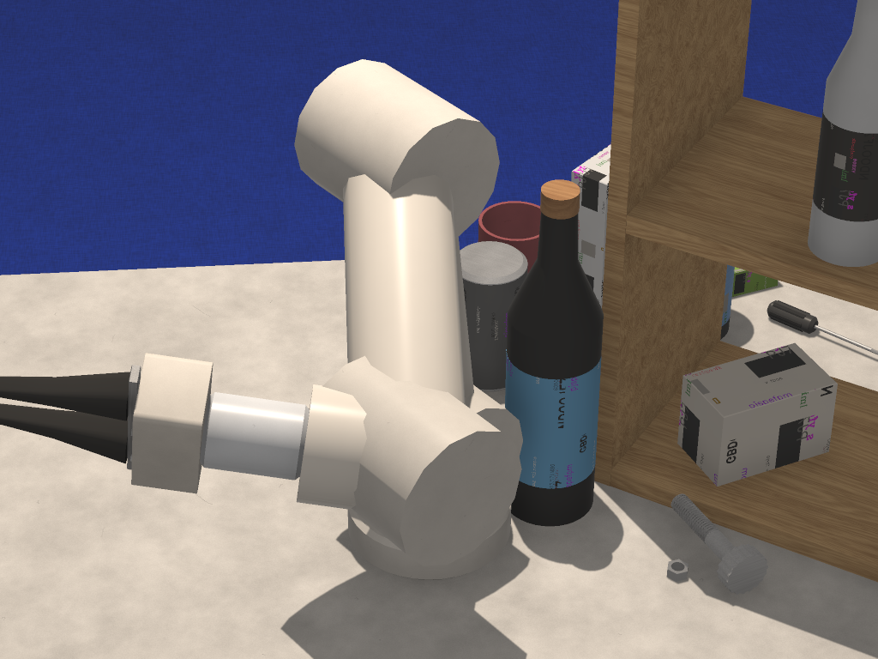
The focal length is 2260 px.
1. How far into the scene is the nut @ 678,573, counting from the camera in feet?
About 5.9 ft.
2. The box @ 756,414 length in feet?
About 0.5 ft.
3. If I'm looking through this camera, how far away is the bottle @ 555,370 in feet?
About 5.8 ft.
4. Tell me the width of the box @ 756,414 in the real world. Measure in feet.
About 0.3 ft.
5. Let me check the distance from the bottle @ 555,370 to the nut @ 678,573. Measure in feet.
About 0.6 ft.
